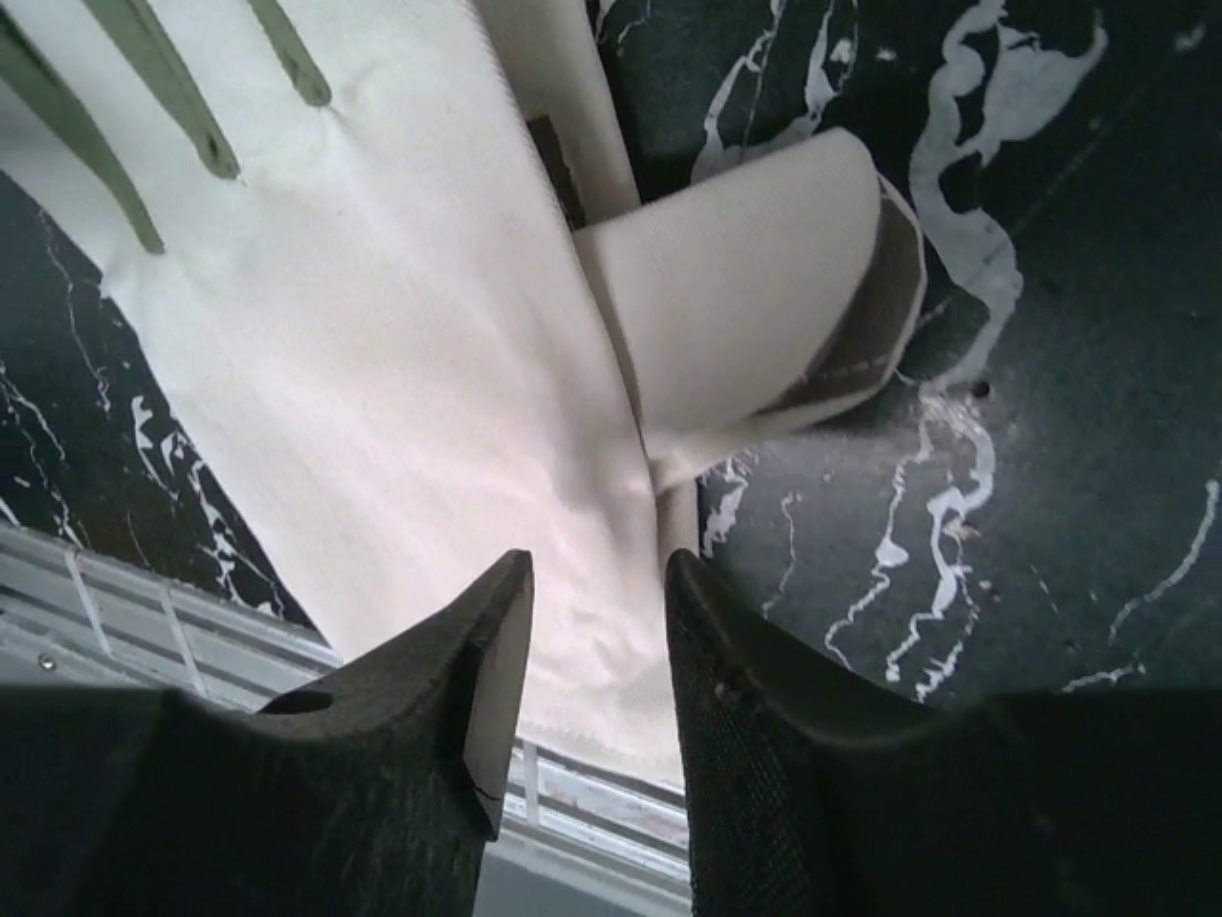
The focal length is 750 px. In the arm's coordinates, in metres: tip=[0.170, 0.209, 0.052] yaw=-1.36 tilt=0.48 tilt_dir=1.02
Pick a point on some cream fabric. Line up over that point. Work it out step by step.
Cream fabric: at (367, 316)
Going straight down, the gripper lands at: (635, 508)
Gap right in the picture: about -0.063 m
Gap up in the picture: about 0.037 m
Picture right, in the arm's axes = (cos(yaw), sin(yaw)) = (cos(-1.36), sin(-1.36)) = (0.209, -0.978)
Picture up, in the arm's axes = (-sin(yaw), cos(yaw)) = (0.978, 0.209)
Move = gap right * picture right + gap up * picture up = -0.063 * (0.209, -0.978) + 0.037 * (0.978, 0.209) = (0.023, 0.069) m
Goal = tip + move = (0.170, 0.209) + (0.023, 0.069) = (0.193, 0.278) m
Length of the move = sqrt(0.023^2 + 0.069^2) = 0.073 m
Lined up already (within 0.02 m)? 0.073 >= 0.02, so no
